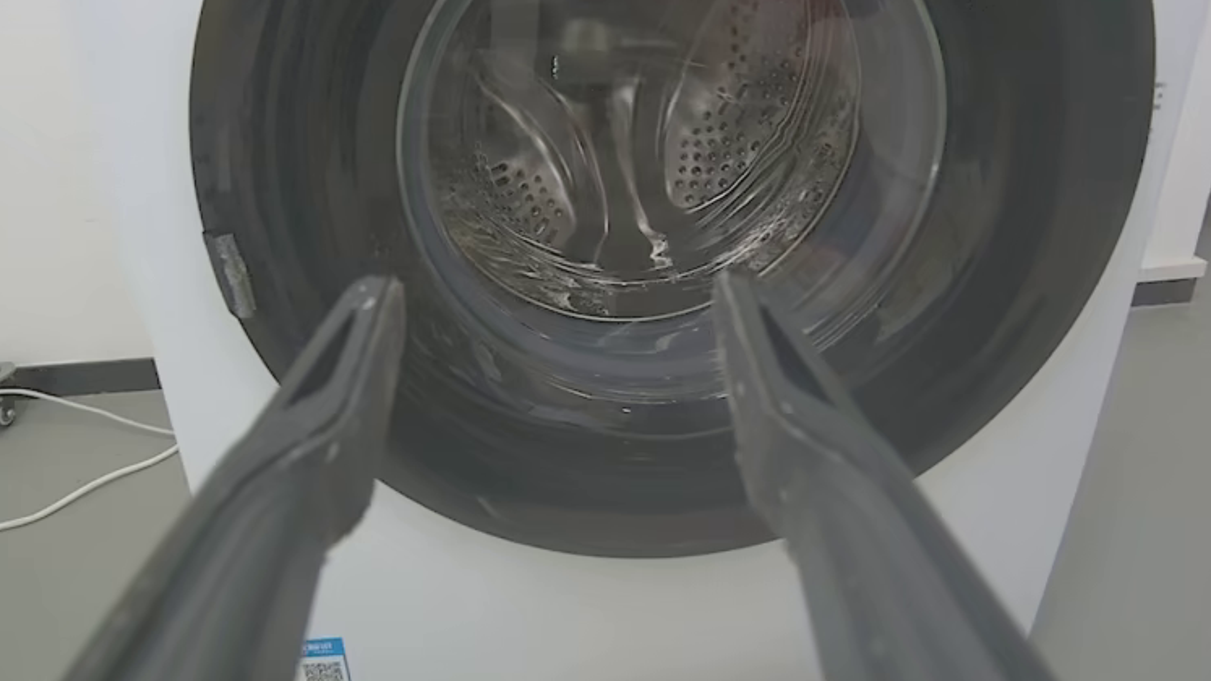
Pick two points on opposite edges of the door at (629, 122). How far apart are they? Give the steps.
Real size ≈ 48.6 cm
Opposite edges: (190, 122), (1148, 122)
Size in the image = 1148 - 190 = 958 px
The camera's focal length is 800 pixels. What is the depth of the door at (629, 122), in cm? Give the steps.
Depth = focal length × real size / size in the image = 800 × 48.6 / 958 = 40.6 cm
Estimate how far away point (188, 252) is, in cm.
43.8
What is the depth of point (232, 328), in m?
0.46
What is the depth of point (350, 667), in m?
0.58
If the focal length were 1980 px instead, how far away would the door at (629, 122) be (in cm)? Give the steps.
Depth = focal length × real size / size in the image = 1980 × 48.6 / 958 = 100.4 cm
